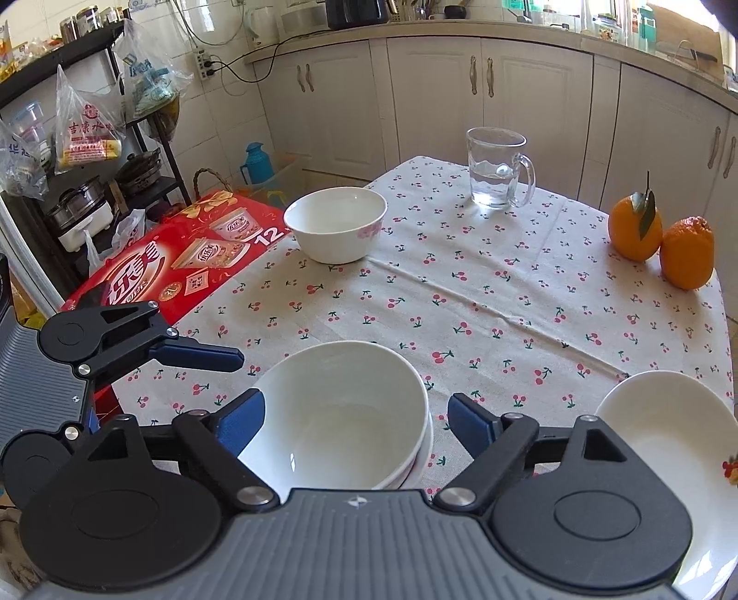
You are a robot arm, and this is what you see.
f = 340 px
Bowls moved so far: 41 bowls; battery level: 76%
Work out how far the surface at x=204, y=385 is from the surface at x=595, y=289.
Around 40.7 centimeters
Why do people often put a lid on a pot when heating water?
A lid traps heat and steam, so the water boils sooner.
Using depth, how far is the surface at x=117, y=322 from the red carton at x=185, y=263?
Around 34.7 centimeters
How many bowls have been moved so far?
So far, 41 bowls have been moved.
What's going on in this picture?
A dark robotic gripper is positioned at a kitchen table set with white bowls, a clear glass mug, two oranges and a red package, with pale cabinets and a black shelf behind.
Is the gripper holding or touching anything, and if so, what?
It seems to be at a white bowl between its fingers
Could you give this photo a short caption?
A robot gripper reaches over white bowls on a cherry-patterned tablecloth in a kitchen.
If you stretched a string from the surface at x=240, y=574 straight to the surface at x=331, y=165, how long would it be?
Around 180.4 centimeters
